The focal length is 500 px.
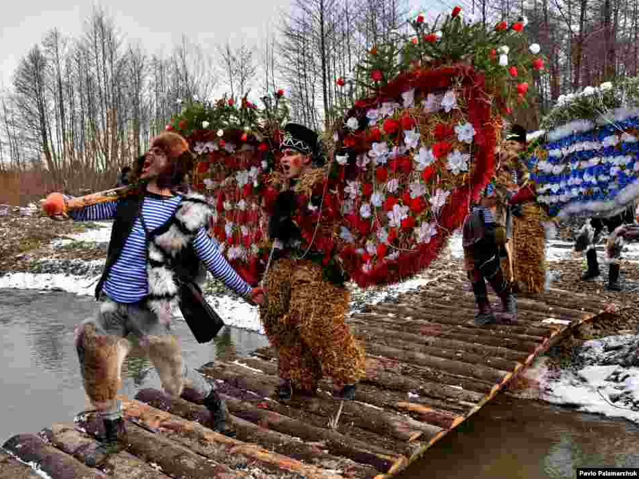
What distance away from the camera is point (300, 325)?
3335mm

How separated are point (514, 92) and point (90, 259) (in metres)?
11.9

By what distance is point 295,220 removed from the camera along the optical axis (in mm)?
3331

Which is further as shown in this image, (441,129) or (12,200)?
(12,200)

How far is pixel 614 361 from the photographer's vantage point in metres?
4.92

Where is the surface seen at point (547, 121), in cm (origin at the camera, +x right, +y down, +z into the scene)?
(242, -125, 533)

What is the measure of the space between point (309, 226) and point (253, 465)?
149cm

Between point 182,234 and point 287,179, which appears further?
point 287,179

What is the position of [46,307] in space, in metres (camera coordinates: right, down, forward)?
(-5.10, 1.27, 9.43)

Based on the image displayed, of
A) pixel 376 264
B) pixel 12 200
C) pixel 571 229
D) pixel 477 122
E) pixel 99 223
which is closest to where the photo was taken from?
pixel 477 122

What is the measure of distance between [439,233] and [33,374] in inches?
205

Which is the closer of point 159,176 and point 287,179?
point 159,176

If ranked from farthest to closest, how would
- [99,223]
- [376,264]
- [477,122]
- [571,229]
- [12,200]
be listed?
[12,200]
[99,223]
[571,229]
[376,264]
[477,122]

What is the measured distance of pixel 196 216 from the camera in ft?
9.39

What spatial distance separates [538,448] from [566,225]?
29.1ft

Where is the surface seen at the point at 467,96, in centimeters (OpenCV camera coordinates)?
(76, -74, 259)

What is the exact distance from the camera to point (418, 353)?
480 centimetres

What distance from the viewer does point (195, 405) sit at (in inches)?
149

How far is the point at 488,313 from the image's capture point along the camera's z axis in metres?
5.54

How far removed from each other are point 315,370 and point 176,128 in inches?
89.3

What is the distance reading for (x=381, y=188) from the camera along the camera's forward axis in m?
3.04

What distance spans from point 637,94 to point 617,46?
1304 centimetres

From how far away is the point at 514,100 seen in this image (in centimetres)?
268
